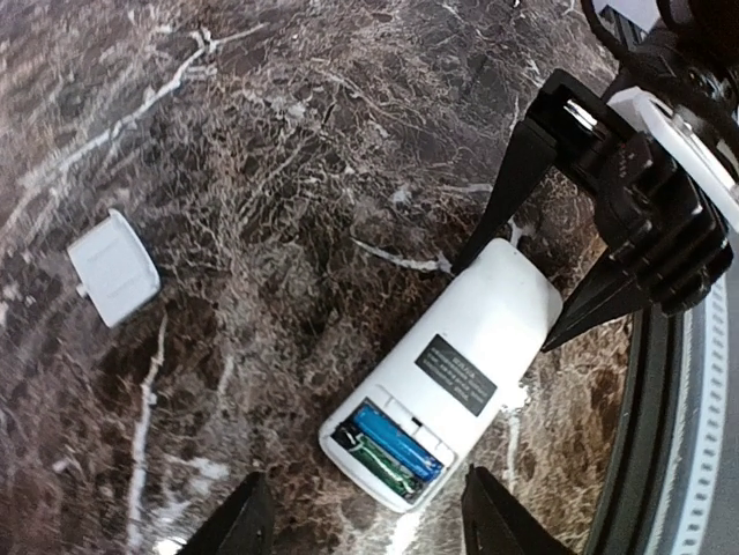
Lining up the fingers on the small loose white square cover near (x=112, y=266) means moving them 12.0cm left and 2.6cm up.
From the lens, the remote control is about 16.0cm away.
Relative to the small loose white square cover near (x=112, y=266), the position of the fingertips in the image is lower.
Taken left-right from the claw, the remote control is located 3.6cm right.
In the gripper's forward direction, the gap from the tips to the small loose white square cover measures 8.8cm.
